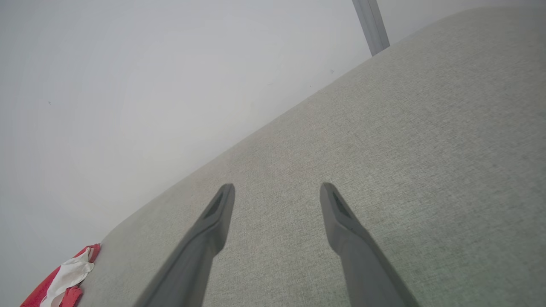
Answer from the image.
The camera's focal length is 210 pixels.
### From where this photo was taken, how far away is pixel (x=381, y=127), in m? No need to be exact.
The z-distance from the camera to pixel (x=381, y=127) is 0.24 m.

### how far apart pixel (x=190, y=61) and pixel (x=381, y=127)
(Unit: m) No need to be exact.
The distance separating pixel (x=190, y=61) and pixel (x=381, y=127) is roughly 0.48 m.

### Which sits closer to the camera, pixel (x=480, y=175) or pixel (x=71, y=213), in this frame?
Between pixel (x=480, y=175) and pixel (x=71, y=213), the one more in the foreground is pixel (x=480, y=175).

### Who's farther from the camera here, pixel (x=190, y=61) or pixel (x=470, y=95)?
As for pixel (x=190, y=61) and pixel (x=470, y=95), the farther away is pixel (x=190, y=61).

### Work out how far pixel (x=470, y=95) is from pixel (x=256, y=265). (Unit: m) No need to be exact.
A straight line from pixel (x=470, y=95) to pixel (x=256, y=265) would be 0.27 m long.

